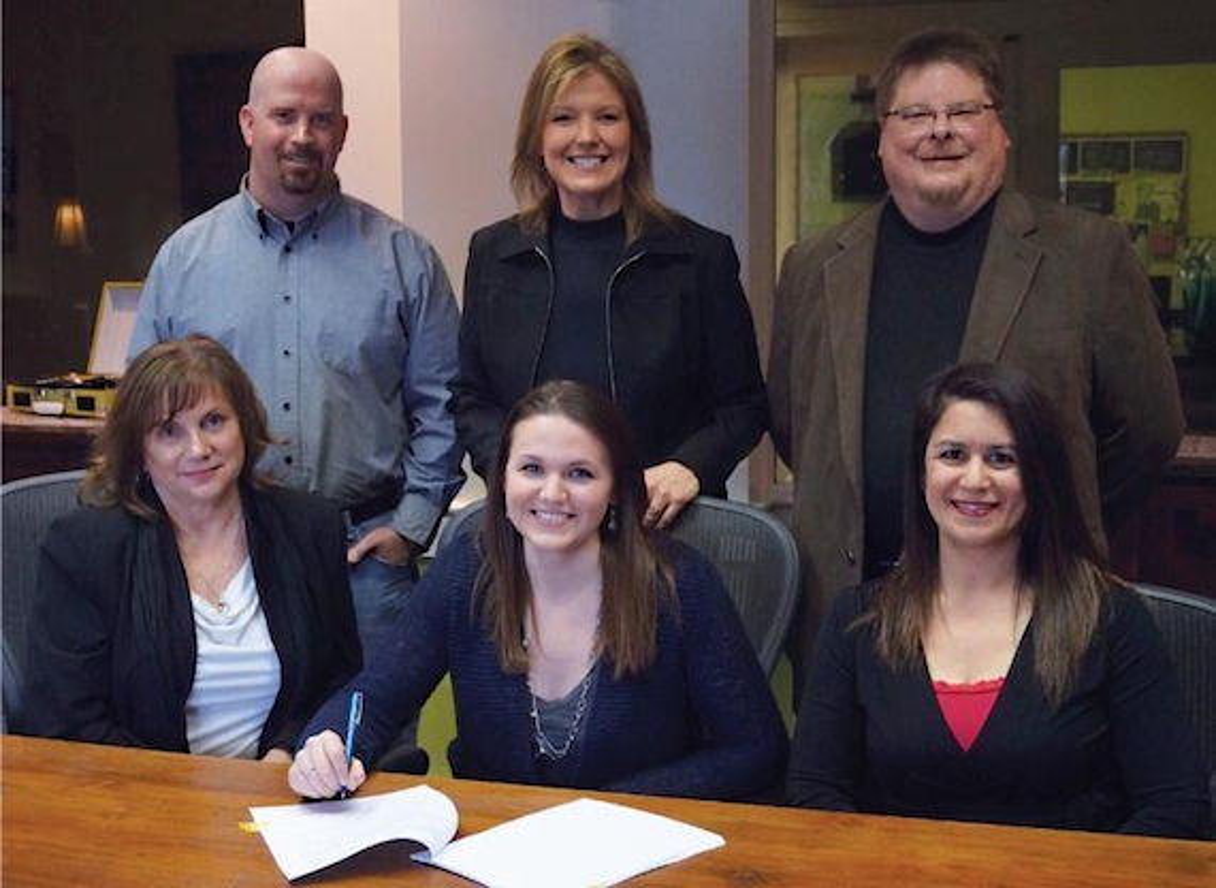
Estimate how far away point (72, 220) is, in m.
5.227
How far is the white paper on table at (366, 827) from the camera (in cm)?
165.7
